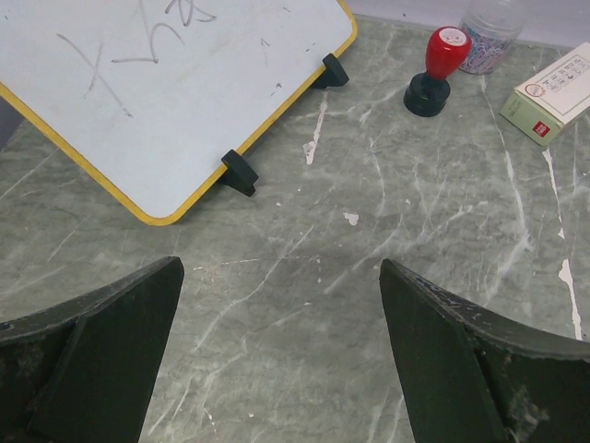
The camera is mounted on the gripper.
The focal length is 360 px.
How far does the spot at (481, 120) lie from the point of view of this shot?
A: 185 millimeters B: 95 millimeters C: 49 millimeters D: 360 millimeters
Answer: D
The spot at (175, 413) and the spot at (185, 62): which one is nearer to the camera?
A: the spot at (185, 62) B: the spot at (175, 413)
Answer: B
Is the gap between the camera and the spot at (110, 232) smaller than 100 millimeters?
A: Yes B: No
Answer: B
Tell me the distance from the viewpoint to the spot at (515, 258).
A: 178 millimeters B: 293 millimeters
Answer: B
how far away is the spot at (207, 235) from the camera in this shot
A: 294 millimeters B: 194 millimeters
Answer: A
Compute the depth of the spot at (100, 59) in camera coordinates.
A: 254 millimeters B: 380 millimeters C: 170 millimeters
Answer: A
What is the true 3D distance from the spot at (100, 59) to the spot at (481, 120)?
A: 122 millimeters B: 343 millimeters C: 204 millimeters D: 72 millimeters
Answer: B
